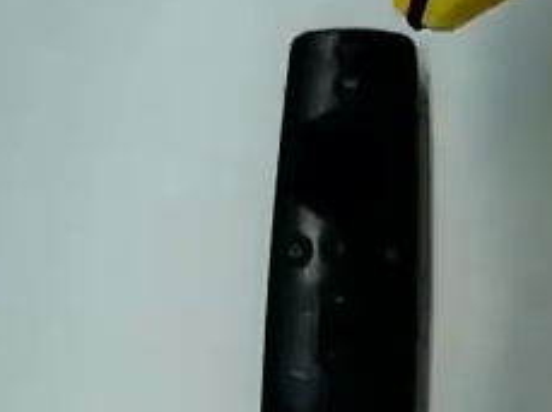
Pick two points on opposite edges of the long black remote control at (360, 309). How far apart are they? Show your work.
True size ≈ 3.9 cm
Edges: (269, 307), (420, 311)
Apparent size = √((420 − 269)² + (311 − 307)²) = 151 px
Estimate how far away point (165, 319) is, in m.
0.138
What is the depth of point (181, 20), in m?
0.161
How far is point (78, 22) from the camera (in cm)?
16.2
